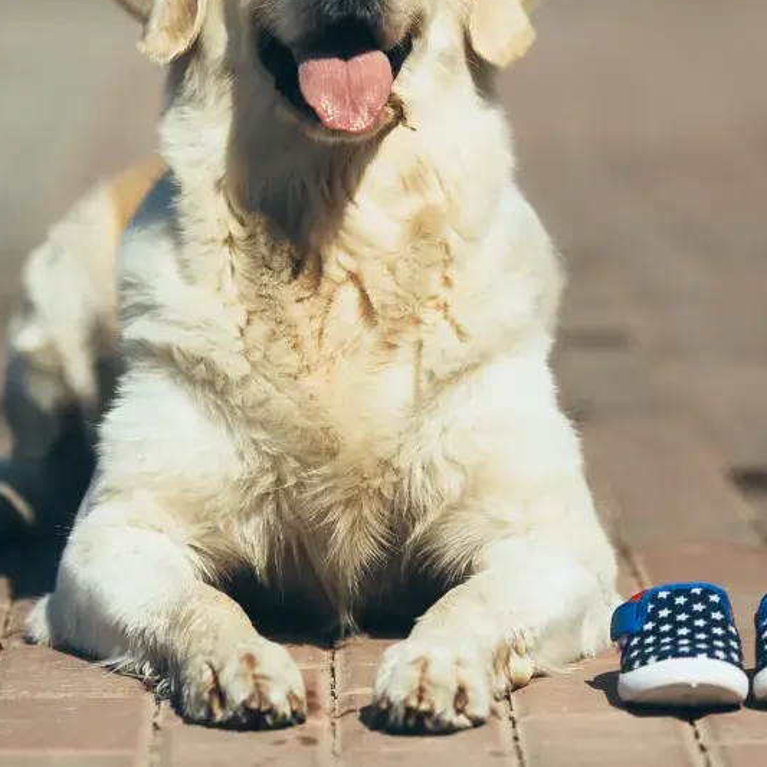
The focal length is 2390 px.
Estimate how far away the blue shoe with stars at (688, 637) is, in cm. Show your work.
Endpoints: (612, 639), (741, 640)
Physical size ≈ 20.7 cm
Apparent size = sqrt((741 - 612)^2 + (640 - 639)^2) = 129 px
Depth = focal length * physical size / apparent size = 2390 * 20.7 / 129 = 383.5 cm
